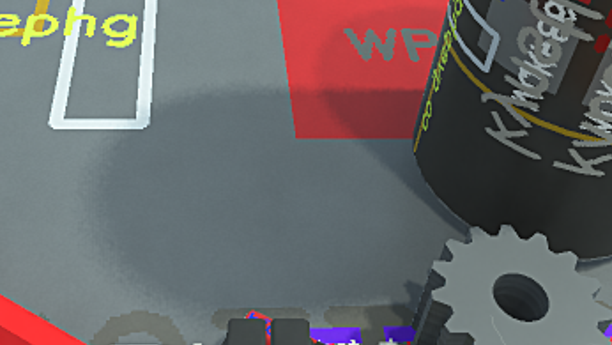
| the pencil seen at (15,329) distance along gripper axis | 0.5 centimetres |
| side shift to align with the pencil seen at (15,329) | 5.2 centimetres left |
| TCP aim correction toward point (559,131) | 6.1 centimetres right / 3.6 centimetres up |
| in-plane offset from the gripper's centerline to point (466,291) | 4.0 centimetres right / 0.6 centimetres up |
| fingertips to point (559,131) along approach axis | 1.9 centimetres |
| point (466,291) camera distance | 15.7 centimetres |
